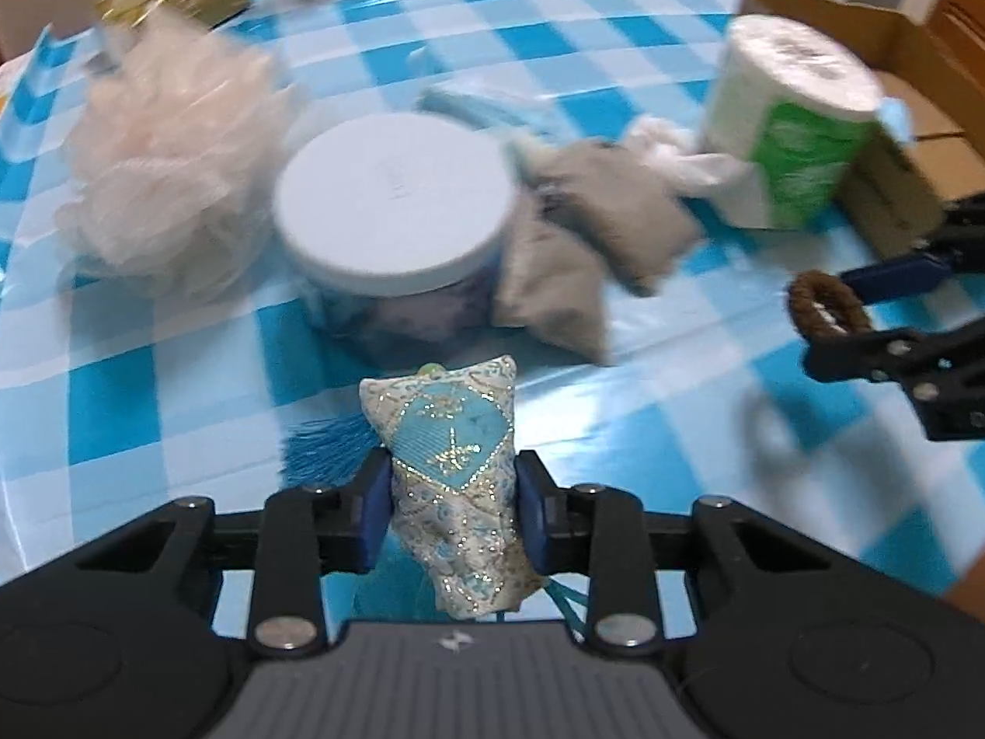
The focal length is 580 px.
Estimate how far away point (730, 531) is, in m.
0.08
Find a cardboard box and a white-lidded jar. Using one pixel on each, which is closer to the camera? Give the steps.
Cardboard box: at (891, 193), depth ≈ 27.5 cm
White-lidded jar: at (391, 210), depth ≈ 21.7 cm
Depths: 21.7 < 27.5
Closer to the camera: white-lidded jar
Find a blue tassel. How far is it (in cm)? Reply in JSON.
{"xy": [321, 453], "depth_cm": 23.3}
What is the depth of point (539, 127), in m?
0.32
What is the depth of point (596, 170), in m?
0.29
